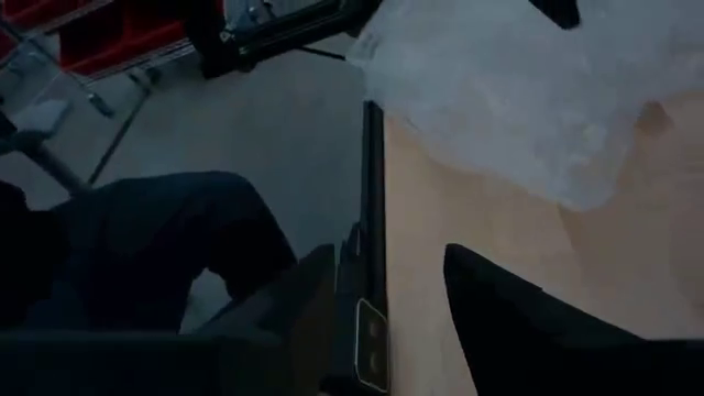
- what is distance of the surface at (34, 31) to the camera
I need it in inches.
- 80.2 in.
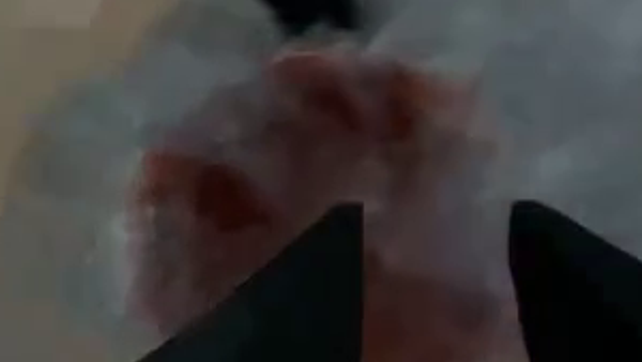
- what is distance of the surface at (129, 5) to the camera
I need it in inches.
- 11.0 in.
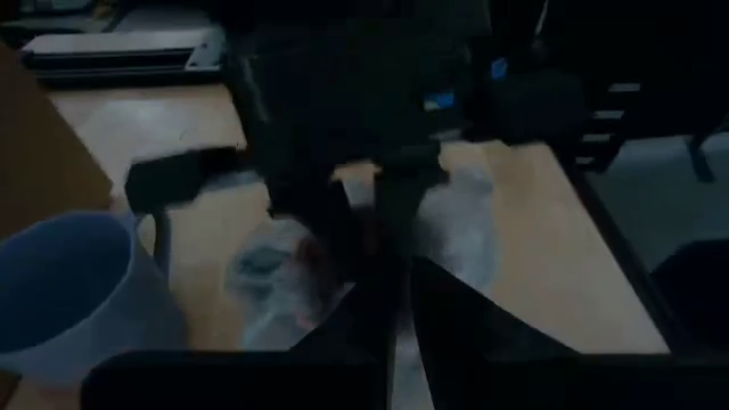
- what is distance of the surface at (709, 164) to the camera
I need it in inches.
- 57.3 in.
